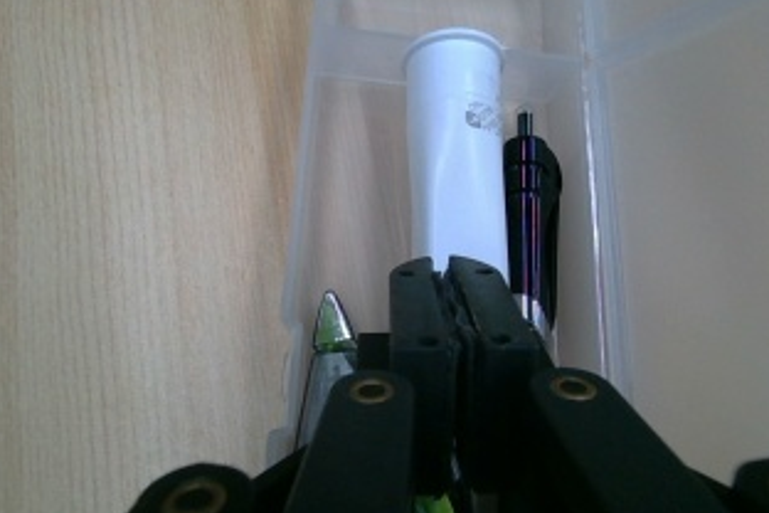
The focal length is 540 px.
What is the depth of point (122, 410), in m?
0.121
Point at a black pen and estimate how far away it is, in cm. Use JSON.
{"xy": [533, 176], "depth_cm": 13.2}
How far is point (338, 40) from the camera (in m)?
0.156
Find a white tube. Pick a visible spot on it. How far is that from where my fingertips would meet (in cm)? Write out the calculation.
Where the fingertips would meet: pixel (438, 294), depth ≈ 11.2 cm
White tube: pixel (452, 60), depth ≈ 13.1 cm
Forward = object depth - fingertip depth = 13.1 - 11.2 = 1.9 cm
Right of the fingertips ≈ 0.5 cm
Down from the fingertips ≈ -5.6 cm
Total distance = √(forward² + right² + down²) = √(1.9² + 0.5² + (-5.6)²) = 5.9 cm
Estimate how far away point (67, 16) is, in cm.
14.7
